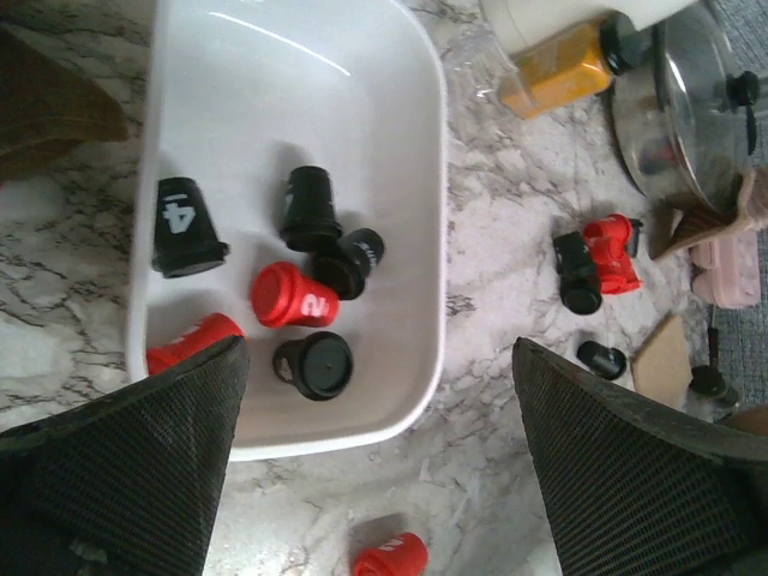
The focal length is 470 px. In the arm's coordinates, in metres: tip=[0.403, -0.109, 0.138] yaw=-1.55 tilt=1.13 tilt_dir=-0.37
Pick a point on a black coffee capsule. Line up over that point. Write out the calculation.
Black coffee capsule: at (187, 246)
Spot straight below the gripper: (216, 345)
Offset right in the image ≈ -0.027 m
Offset up in the image ≈ 0.045 m
Image right, in the arm's axes = (cos(yaw), sin(yaw)) = (cos(-1.55), sin(-1.55)) = (0.021, -1.000)
Image up, in the arm's axes = (-sin(yaw), cos(yaw)) = (1.000, 0.021)
Move = offset right × image right + offset up × image up = -0.027 × (0.021, -1.000) + 0.045 × (1.000, 0.021) = (0.044, 0.028) m
New position = tip + move = (0.403, -0.109) + (0.044, 0.028) = (0.447, -0.081) m
Length of the move = √(0.044² + 0.028²) = 0.052 m
Lined up to begin with (within 0.02 m)? 0.052 ≥ 0.02, so no
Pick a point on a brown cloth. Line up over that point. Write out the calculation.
Brown cloth: at (54, 111)
Spot straight below the gripper: (216, 345)
Offset right in the image ≈ -0.082 m
Offset up in the image ≈ 0.085 m
Image right, in the arm's axes = (cos(yaw), sin(yaw)) = (cos(-1.55), sin(-1.55)) = (0.021, -1.000)
Image up, in the arm's axes = (-sin(yaw), cos(yaw)) = (1.000, 0.021)
Move = offset right × image right + offset up × image up = -0.082 × (0.021, -1.000) + 0.085 × (1.000, 0.021) = (0.083, 0.084) m
New position = tip + move = (0.403, -0.109) + (0.083, 0.084) = (0.486, -0.025) m
Length of the move = √(0.083² + 0.084²) = 0.118 m
Lined up to begin with (within 0.02 m)? 0.118 ≥ 0.02, so no
